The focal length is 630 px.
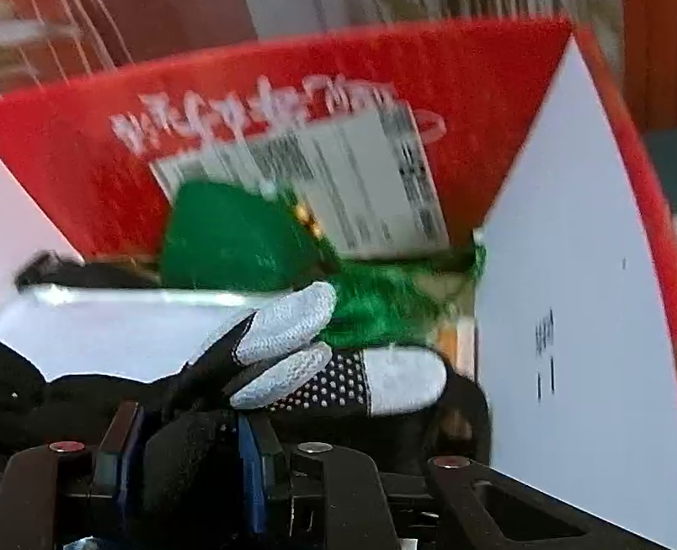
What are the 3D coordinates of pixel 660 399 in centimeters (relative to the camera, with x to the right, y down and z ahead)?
(6.8, 2.5, 11.7)

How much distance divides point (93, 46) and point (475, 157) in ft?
1.14

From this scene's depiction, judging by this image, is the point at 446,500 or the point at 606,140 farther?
the point at 606,140

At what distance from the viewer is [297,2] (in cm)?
43.5

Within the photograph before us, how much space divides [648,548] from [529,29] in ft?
0.65

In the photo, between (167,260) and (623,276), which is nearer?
(623,276)

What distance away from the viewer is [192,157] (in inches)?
11.16

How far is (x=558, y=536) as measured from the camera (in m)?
0.08

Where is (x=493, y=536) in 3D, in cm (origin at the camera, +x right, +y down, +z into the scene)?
(2.1, 3.2, 7.2)

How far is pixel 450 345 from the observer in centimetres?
23.3

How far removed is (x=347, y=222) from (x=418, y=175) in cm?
4.3

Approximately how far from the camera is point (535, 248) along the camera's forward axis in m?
0.21

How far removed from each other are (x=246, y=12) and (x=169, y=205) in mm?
211

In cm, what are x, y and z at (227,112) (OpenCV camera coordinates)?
(-4.7, -7.1, 26.5)

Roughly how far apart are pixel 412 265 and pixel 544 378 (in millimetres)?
131

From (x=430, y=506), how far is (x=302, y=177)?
21.3cm

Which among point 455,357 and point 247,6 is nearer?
point 455,357

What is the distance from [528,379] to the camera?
188 mm

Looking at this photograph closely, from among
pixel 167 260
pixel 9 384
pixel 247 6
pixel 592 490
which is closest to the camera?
pixel 592 490

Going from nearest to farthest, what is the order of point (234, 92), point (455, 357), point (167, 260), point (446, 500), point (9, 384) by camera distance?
point (446, 500), point (9, 384), point (455, 357), point (234, 92), point (167, 260)

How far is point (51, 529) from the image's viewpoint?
0.07 meters

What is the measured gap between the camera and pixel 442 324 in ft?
0.80

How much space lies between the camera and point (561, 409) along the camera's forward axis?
0.527 ft
